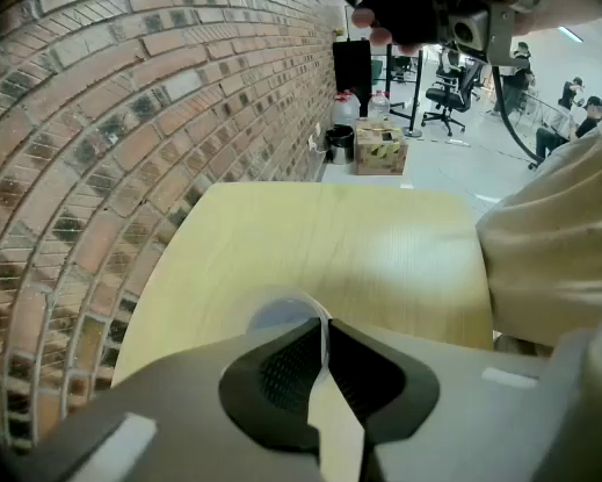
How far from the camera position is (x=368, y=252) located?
0.243 metres

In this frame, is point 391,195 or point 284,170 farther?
point 284,170

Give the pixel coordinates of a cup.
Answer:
(277, 314)

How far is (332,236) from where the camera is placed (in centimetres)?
27.4

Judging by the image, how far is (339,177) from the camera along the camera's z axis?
147.6cm

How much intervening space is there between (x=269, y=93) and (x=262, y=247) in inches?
28.68

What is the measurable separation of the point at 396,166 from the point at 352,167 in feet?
1.334

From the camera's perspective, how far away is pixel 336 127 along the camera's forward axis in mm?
1460

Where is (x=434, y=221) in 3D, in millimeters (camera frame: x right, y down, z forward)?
(219, -32, 240)

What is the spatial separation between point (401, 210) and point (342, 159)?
1464mm

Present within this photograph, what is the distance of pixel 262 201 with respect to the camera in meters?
0.364

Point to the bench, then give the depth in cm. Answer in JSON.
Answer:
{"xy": [329, 235], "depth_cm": 27.7}

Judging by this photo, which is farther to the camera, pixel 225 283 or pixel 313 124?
pixel 313 124

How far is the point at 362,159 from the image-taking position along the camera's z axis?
1286 mm

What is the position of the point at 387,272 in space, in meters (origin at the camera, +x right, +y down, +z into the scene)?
(0.119, 0.044, 0.220)

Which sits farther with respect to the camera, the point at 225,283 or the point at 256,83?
the point at 256,83

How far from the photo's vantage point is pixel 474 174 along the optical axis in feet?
3.801

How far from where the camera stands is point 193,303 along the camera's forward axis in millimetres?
269

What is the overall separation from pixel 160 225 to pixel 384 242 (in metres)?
0.461
